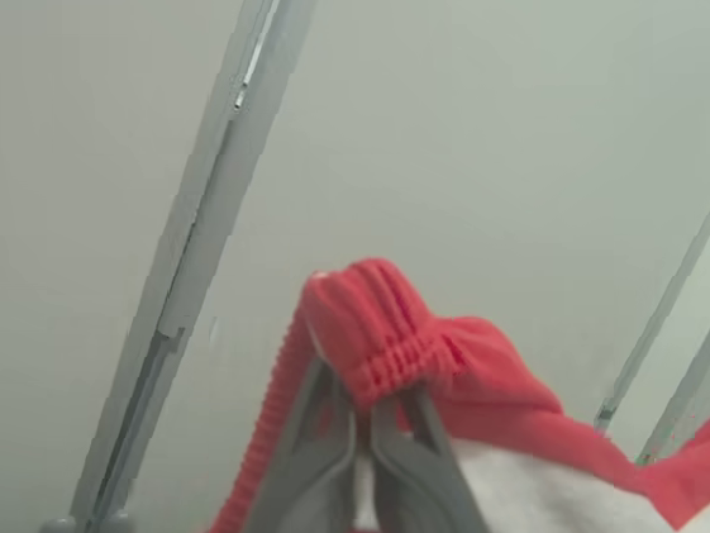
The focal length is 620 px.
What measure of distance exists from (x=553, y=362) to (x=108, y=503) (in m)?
0.814

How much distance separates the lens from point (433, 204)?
868mm

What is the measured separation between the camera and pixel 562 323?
114.7 cm

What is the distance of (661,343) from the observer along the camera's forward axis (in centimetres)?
129.2

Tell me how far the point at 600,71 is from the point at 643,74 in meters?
0.106

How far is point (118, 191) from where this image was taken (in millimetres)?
633

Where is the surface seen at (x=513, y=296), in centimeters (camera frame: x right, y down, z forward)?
(26.7, 5.2, 103.9)

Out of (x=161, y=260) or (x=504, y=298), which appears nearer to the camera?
(x=161, y=260)

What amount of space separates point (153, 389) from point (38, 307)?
0.175 m

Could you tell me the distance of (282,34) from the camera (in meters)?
0.669

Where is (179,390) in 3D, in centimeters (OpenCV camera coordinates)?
(-21.7, 15.4, 76.6)

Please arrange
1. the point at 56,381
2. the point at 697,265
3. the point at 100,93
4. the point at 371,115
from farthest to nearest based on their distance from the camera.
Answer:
the point at 697,265
the point at 371,115
the point at 56,381
the point at 100,93

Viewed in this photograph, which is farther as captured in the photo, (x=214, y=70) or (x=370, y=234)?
(x=370, y=234)

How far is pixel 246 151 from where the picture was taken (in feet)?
2.284

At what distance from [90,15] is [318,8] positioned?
23.1 cm

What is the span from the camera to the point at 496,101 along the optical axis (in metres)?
0.858

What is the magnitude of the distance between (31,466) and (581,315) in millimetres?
940

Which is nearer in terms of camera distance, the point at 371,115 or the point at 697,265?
the point at 371,115

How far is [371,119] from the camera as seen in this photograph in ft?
2.506

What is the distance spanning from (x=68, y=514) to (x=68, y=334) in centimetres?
25.1

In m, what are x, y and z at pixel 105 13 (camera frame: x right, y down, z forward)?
(-0.220, -0.224, 0.569)

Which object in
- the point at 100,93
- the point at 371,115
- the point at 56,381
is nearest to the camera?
the point at 100,93

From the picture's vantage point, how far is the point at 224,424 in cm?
82.3
